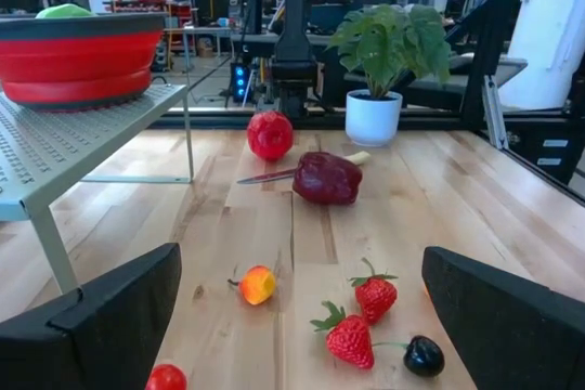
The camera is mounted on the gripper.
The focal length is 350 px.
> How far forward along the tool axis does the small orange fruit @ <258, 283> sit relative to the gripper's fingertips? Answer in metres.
0.164 metres
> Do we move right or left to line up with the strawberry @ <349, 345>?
Right
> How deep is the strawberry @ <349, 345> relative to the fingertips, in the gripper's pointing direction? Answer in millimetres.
102 millimetres
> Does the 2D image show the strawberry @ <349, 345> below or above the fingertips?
Below
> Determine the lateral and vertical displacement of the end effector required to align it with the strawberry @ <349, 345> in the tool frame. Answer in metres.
0.045 metres to the right, then 0.128 metres down
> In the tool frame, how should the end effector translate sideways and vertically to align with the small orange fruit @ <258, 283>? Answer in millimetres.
22 millimetres to the left, then 117 millimetres down
